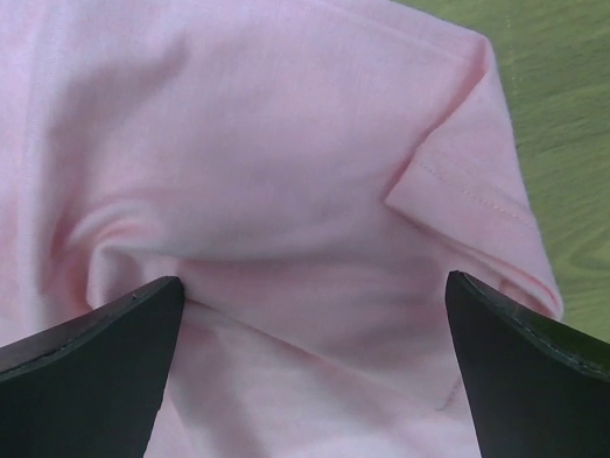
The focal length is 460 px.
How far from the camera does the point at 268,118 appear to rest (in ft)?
0.468

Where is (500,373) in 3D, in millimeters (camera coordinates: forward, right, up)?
(101, 44, -33)

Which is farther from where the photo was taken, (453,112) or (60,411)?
(453,112)

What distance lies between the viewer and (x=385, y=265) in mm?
156

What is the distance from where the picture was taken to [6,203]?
0.148m

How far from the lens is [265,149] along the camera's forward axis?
0.472 ft

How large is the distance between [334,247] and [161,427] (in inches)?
3.62

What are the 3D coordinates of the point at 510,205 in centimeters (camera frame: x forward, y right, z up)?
(15.1, 6.9, 0.8)

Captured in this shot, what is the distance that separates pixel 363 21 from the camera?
14.0 cm

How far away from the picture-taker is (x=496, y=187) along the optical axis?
0.489 ft

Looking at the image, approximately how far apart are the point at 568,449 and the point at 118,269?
0.131 m

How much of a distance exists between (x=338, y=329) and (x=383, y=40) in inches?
3.79

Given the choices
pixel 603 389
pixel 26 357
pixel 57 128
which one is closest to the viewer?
pixel 603 389

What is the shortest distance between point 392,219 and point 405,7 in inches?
2.63

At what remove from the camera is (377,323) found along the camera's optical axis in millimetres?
161

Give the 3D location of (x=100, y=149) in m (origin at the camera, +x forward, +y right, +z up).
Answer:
(0.144, -0.063, 0.024)

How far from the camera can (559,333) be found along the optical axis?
0.291 ft

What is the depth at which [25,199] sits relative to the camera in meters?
0.144

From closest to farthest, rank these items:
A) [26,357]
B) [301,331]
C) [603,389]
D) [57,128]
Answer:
[603,389] → [26,357] → [57,128] → [301,331]

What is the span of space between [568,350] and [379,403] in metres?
0.103

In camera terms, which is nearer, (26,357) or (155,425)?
(26,357)

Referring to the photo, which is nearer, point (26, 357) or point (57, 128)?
point (26, 357)

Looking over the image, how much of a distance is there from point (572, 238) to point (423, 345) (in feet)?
0.221
